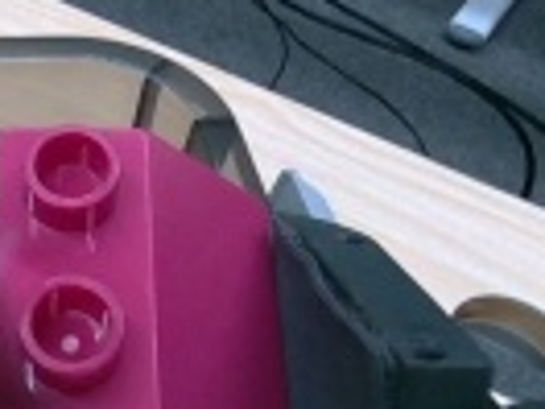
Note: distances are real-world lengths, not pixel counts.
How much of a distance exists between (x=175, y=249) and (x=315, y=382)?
0.060ft

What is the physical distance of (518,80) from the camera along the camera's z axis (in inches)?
66.85

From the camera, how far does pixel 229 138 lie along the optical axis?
0.21 meters

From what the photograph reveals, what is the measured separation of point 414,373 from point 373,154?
1.169ft

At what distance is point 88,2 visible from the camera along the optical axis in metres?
1.58

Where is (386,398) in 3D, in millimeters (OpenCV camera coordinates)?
(9, 15, 75)

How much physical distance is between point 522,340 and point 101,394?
1.076 ft

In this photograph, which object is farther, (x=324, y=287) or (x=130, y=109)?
(x=130, y=109)

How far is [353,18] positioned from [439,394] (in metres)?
1.70

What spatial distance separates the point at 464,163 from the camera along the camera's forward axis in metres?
1.50

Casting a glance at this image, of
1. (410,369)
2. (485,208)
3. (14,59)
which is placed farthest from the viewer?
(485,208)

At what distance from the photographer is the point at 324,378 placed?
0.283 feet

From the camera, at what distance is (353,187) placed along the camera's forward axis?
1.340 ft

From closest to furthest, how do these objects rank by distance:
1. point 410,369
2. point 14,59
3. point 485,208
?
point 410,369
point 14,59
point 485,208

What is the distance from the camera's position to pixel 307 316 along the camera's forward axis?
9.1 cm

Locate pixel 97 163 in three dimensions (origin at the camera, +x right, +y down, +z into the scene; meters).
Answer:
(-0.017, -0.004, 0.088)

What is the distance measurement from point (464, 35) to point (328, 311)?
66.57 inches

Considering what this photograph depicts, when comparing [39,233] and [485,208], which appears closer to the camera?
[39,233]

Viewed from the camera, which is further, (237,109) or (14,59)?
(237,109)

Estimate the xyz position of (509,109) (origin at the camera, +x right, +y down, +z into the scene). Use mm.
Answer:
(382, -158, 1633)

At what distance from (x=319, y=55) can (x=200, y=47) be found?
211 millimetres

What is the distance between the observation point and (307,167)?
0.41 m

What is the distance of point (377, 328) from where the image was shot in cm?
7.9
